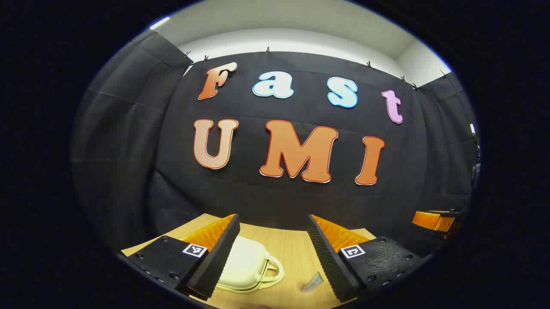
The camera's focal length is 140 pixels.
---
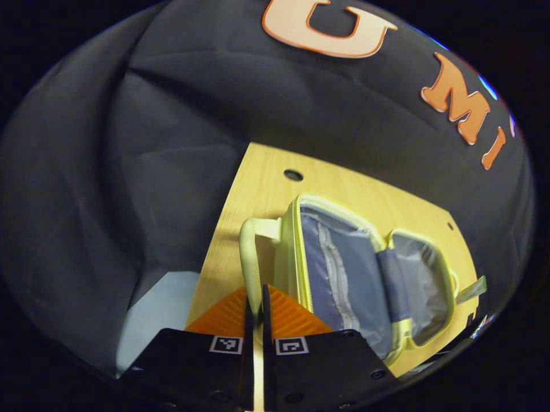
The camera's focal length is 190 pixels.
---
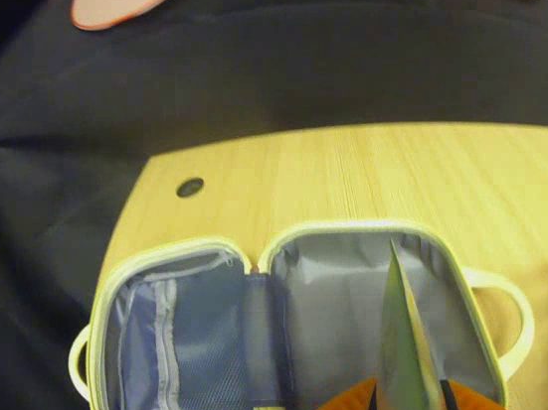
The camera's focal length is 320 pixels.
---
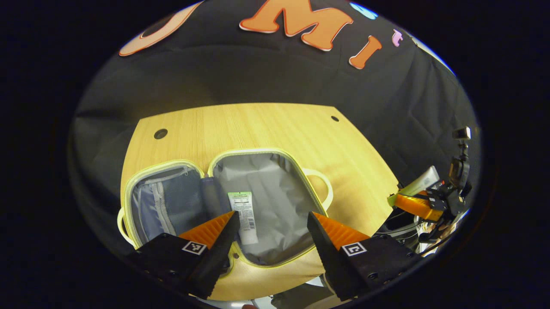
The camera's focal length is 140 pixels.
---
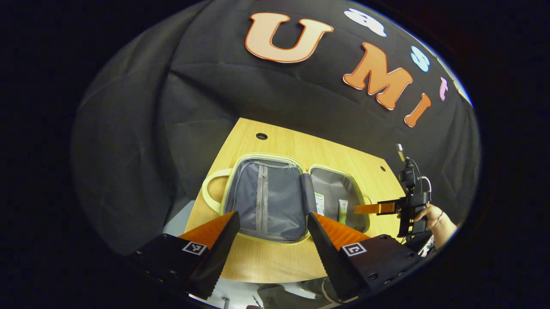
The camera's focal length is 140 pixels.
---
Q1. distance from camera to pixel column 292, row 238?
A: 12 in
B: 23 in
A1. A

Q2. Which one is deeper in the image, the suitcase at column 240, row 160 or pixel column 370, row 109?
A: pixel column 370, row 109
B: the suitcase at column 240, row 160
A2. A

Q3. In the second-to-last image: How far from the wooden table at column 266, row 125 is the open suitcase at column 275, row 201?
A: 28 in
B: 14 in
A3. B

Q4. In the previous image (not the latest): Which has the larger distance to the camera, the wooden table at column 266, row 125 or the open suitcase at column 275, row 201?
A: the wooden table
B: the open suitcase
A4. A

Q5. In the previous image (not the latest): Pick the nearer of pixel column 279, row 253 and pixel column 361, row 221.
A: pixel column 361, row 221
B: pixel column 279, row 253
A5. B

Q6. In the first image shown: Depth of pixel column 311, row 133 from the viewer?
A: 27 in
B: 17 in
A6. A

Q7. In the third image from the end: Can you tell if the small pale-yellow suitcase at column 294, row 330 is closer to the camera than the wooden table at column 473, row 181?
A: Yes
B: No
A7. A

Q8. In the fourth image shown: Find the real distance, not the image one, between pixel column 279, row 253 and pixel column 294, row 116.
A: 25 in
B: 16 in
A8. A

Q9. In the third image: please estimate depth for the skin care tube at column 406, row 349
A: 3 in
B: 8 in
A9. A

